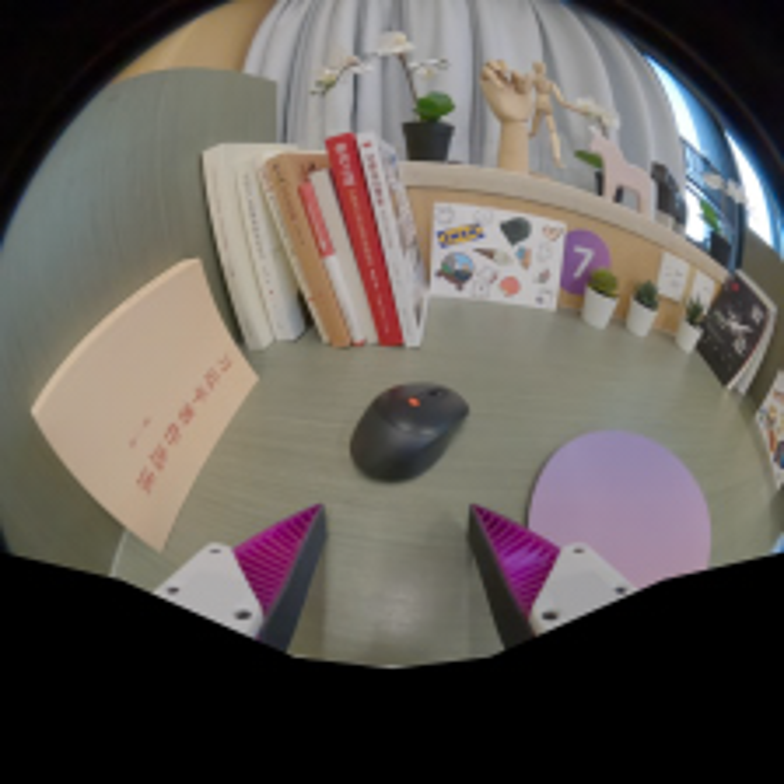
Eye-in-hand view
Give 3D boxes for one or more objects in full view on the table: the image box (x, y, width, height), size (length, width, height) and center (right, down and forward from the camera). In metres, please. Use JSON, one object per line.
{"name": "black computer mouse", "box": [350, 382, 119, 98], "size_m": [0.093, 0.058, 0.039], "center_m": [0.015, 0.031, 0.235]}

